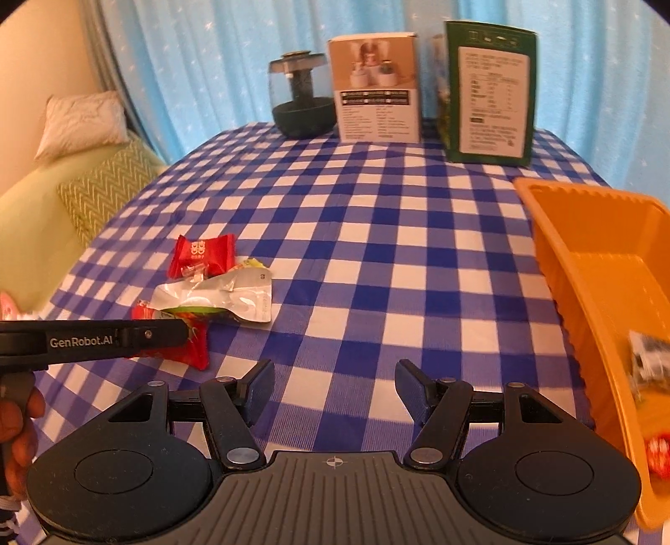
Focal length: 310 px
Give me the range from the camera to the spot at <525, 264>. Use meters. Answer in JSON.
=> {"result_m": 0.239}
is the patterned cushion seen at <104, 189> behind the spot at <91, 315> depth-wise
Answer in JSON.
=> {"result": true}
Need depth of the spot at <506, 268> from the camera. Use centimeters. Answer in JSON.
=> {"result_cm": 23.9}
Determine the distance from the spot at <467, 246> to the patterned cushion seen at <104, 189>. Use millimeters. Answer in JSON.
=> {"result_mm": 1202}
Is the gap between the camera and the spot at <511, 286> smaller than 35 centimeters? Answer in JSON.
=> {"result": true}
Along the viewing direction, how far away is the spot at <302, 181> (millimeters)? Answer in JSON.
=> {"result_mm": 385}
